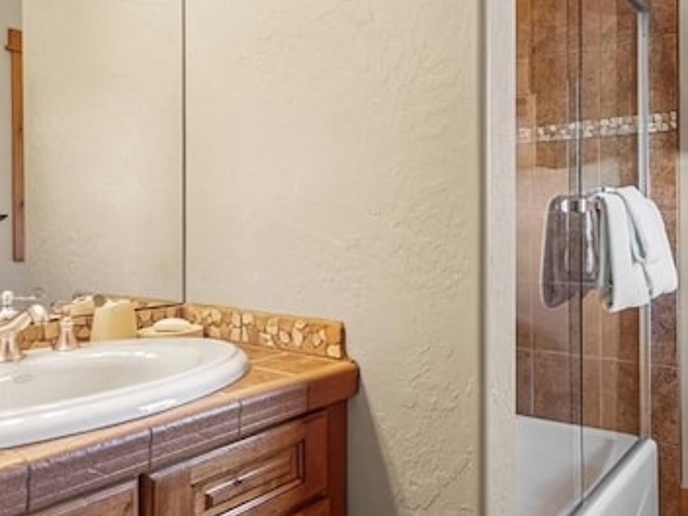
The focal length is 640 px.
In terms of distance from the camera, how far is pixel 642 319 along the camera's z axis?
225 cm

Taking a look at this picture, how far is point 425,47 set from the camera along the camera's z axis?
1.06 meters

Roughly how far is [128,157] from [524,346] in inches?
40.6

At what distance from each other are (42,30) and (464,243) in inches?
36.9

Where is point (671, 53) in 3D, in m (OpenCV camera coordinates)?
(1.19, -0.74, 2.16)

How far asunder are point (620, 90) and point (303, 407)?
165 centimetres

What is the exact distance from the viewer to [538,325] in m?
1.70

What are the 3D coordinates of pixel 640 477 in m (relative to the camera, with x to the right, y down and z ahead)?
(0.99, 0.73, 2.07)

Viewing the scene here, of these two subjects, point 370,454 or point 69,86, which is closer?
point 370,454

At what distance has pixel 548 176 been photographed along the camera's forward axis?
1.70m

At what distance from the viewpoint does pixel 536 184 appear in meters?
1.63

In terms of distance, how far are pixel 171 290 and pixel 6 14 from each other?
618 mm

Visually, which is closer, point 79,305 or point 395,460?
point 395,460

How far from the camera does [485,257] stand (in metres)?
1.03

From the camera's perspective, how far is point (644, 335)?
2.26 meters

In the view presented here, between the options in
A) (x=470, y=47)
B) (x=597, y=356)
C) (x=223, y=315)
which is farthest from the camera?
(x=597, y=356)

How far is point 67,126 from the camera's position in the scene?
4.53 feet

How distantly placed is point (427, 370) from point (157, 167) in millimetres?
762

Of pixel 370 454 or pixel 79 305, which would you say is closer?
pixel 370 454

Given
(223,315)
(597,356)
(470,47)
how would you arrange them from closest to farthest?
(470,47) < (223,315) < (597,356)

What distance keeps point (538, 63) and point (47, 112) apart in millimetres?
1164

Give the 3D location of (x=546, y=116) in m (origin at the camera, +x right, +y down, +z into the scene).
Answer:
(0.56, -0.39, 1.69)

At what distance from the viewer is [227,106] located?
1339 millimetres
